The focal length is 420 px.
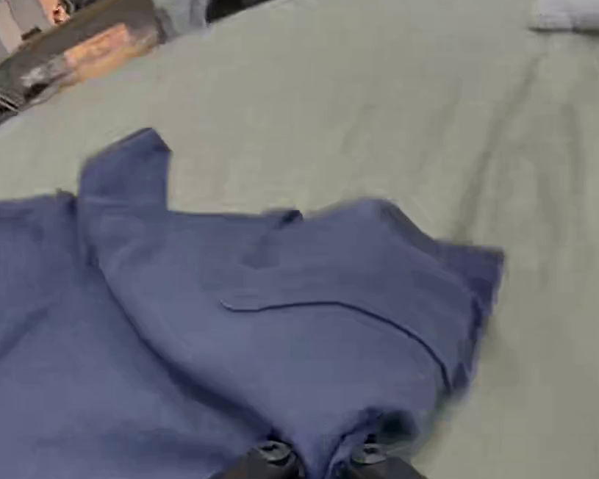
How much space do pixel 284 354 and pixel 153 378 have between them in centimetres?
7.0

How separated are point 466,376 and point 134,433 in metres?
0.137

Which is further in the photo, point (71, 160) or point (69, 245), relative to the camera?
point (71, 160)

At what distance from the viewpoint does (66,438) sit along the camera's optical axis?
157 mm

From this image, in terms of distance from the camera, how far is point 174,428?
0.150 m

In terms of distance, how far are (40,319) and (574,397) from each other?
0.942 feet

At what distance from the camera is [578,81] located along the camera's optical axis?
30.4 cm

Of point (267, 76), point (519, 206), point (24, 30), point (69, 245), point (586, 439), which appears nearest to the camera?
point (586, 439)

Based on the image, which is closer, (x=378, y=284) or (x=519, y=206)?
(x=378, y=284)

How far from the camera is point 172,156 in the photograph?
1.314 ft

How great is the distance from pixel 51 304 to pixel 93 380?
80 mm

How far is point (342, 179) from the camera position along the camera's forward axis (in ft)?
0.962

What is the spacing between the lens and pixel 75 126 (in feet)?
2.008

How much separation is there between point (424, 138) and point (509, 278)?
0.142 metres

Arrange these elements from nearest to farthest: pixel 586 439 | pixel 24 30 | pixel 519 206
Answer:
pixel 586 439, pixel 519 206, pixel 24 30

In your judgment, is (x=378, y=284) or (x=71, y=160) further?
(x=71, y=160)

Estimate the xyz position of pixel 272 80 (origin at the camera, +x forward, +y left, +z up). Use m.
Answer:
(0.474, 0.033, 0.189)

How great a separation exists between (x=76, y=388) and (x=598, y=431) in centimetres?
23.6

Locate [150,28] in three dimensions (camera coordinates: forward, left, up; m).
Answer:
(1.646, 0.672, 0.942)

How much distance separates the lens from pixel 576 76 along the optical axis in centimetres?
31.0

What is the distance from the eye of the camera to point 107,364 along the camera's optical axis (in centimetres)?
18.4

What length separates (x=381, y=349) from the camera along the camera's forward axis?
14.3 centimetres

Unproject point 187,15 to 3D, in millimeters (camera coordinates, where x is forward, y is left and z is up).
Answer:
(1356, 416, 818)
